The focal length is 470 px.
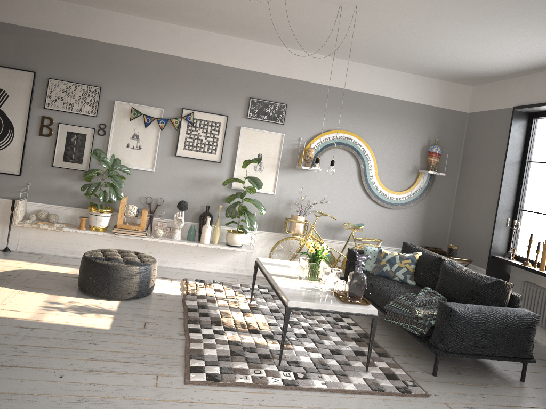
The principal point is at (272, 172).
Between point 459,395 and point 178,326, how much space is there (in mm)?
2268

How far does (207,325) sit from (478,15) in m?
3.51

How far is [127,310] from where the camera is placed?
4.18 m

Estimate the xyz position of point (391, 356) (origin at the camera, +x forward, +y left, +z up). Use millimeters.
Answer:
(4079, -1021, -1591)

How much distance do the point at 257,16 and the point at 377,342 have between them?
137 inches

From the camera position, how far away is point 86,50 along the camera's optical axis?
5.64 metres

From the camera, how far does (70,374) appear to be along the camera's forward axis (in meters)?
2.93

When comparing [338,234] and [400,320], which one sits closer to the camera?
[400,320]

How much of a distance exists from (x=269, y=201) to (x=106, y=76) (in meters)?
2.53

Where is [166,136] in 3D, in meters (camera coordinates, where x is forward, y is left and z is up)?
(5.87, 1.32, 0.45)

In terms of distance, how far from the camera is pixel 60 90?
5.59 m

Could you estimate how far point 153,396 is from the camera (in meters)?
2.82

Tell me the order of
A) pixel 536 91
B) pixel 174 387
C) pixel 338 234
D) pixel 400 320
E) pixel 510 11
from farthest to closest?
pixel 338 234 > pixel 536 91 > pixel 400 320 > pixel 510 11 > pixel 174 387

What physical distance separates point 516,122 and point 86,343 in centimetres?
522

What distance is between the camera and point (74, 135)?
18.5 ft

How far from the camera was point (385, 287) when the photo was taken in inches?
193

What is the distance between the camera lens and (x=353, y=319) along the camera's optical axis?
16.2 feet

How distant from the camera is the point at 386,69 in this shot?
252 inches

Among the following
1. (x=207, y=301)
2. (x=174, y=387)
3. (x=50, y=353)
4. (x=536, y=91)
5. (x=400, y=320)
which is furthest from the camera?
(x=536, y=91)

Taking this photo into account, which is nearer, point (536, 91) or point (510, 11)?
point (510, 11)

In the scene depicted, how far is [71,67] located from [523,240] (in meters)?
5.90

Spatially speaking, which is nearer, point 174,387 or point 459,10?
point 174,387

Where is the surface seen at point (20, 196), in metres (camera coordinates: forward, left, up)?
(5.33, 2.85, -0.27)
